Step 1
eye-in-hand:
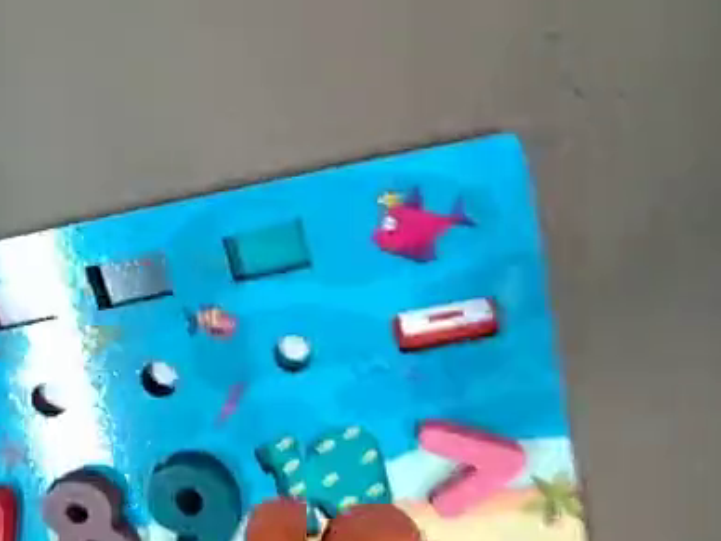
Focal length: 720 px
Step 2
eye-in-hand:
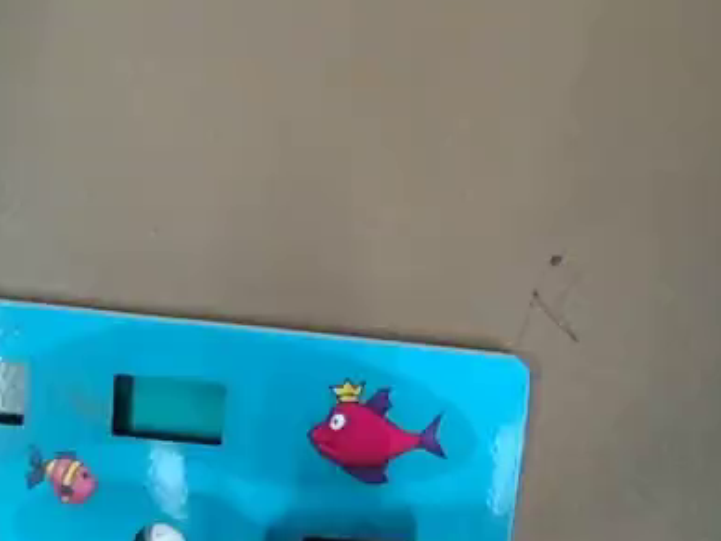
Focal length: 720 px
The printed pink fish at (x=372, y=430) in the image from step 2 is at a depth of 17.3cm.
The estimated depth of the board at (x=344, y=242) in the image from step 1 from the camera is 23.5cm.
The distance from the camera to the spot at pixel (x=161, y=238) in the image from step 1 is 24.1cm.
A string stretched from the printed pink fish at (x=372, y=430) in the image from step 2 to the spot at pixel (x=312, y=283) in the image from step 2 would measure 3.9cm.
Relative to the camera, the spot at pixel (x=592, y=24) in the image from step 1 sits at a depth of 21.7cm.
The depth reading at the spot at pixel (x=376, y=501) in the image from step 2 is 17.4cm.
